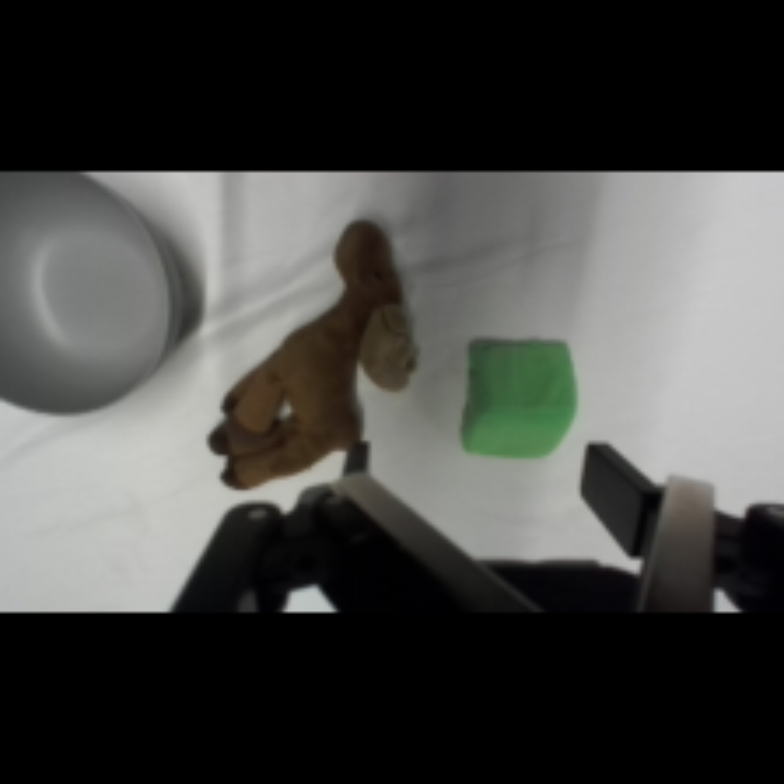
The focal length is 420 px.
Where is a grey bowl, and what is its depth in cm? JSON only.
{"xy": [78, 288], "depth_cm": 34.0}
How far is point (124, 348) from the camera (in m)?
0.351
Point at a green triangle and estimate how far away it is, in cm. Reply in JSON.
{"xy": [519, 397], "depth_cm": 31.8}
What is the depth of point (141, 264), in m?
0.336
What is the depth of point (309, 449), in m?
0.329
